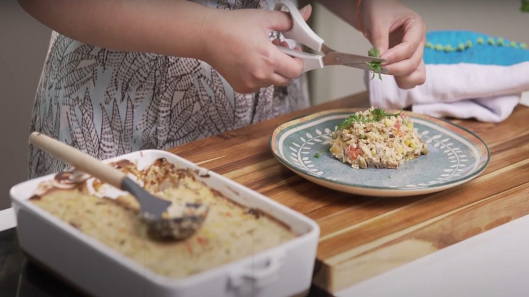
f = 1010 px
Check whether the distance from the camera to the serving of rice casserole is below 0.7 m.
Options: Yes | No
No

the depth at the baked rice dish near (131,232)?
Options: 0.7 m | 1.6 m | 0.4 m | 1.0 m
1.0 m

If you measured straight from the serving spoon near (145,200) to the serving of rice casserole near (376,140) with a ruler, what would you get?
Options: 0.2 m | 0.6 m | 1.0 m | 0.4 m
0.4 m

What distance is the serving spoon from the camera at?
Options: 0.5 m | 1.0 m | 0.2 m
1.0 m

please estimate depth for the ceramic plate
Options: 1.2 m | 5.3 m | 0.6 m | 2.5 m
1.2 m

